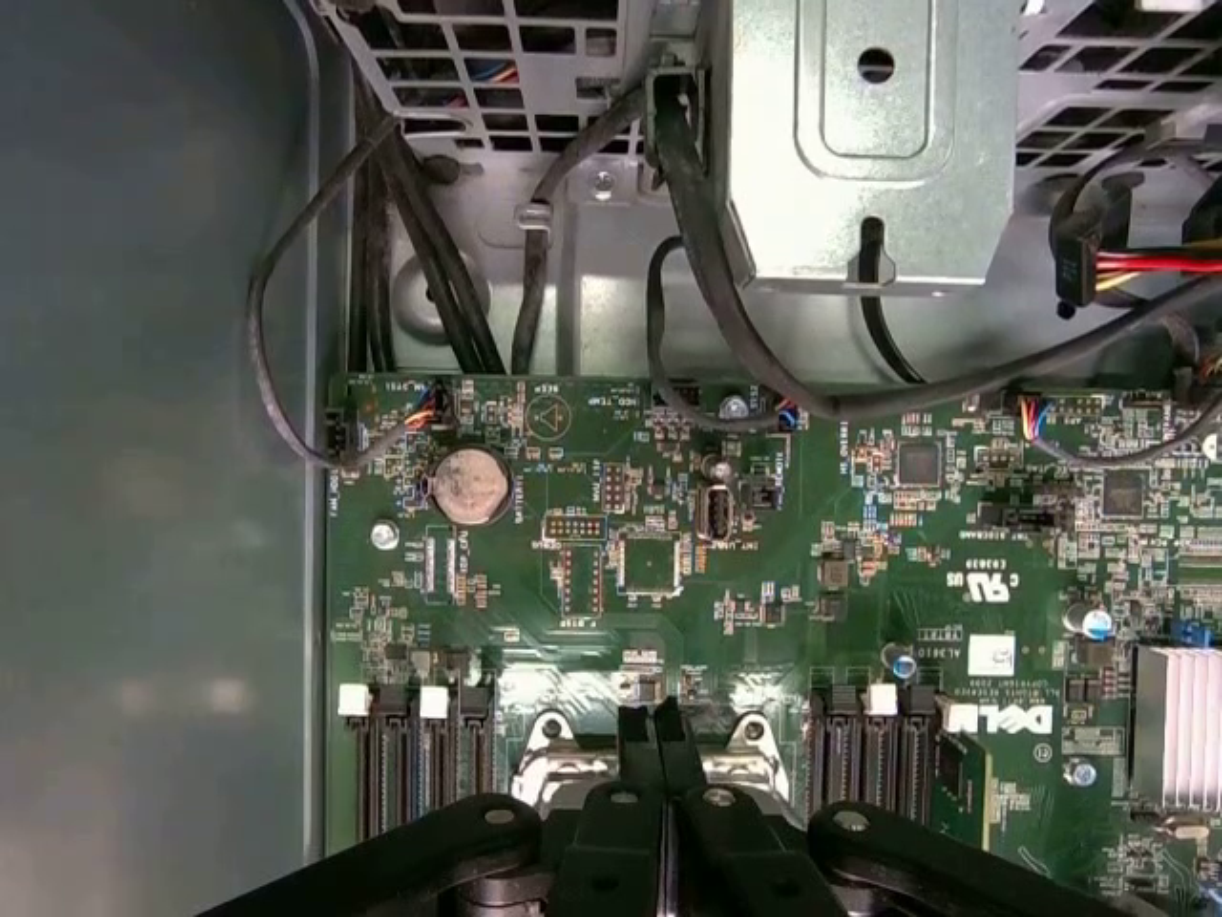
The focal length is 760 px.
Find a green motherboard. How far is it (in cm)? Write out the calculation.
Location: (562, 549)
Opposite edges: (328, 616), (1135, 656)
Size in the image = √((1135 − 328)² + (656 − 616)²) = 808 px
Physical size ≈ 22.5 cm
Depth = focal length × physical size ÷ size in the image = 760 × 22.5 ÷ 808 = 21.2 cm
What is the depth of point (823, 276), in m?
0.12
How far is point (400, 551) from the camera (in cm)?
20.7
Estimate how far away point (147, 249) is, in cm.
12.4
